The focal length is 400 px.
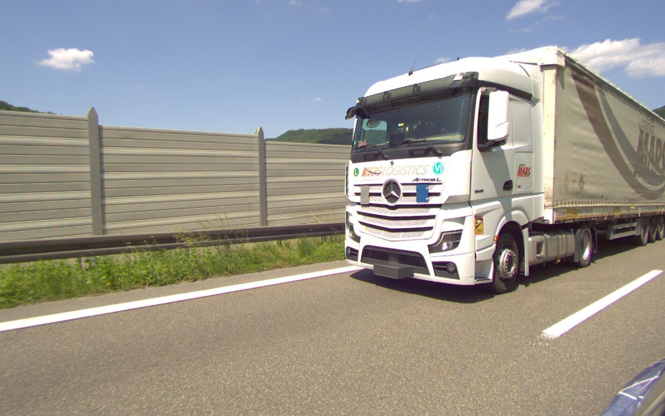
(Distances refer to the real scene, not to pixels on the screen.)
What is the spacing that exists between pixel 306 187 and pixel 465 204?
6404 mm

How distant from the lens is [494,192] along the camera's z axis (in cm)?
602

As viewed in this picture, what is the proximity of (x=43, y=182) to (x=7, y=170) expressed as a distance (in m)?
0.58

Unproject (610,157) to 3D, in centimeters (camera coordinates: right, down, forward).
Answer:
(631, -112, 954)

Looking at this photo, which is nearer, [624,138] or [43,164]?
[43,164]

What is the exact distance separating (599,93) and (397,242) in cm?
600

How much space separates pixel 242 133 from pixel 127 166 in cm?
292

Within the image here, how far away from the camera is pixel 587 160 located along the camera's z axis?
334 inches

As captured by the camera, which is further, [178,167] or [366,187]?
[178,167]

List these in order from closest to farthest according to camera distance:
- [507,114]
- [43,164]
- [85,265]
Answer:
[507,114]
[85,265]
[43,164]

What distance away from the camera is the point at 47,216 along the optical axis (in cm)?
730

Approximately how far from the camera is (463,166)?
5.71 metres

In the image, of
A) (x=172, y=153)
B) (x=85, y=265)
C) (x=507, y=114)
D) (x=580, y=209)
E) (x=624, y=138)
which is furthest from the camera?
(x=624, y=138)

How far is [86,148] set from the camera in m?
7.70

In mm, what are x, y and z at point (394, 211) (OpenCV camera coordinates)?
(988, 59, 6523)

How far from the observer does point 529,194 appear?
6.79 metres

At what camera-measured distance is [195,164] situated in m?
9.28

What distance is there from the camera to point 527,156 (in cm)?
669

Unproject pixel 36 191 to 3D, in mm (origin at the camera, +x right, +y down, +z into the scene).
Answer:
(-5508, -282, 7170)

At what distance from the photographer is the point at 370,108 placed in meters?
7.36

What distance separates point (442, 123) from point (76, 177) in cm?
736

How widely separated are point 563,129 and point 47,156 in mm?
9753

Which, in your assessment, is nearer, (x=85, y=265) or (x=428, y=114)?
(x=85, y=265)
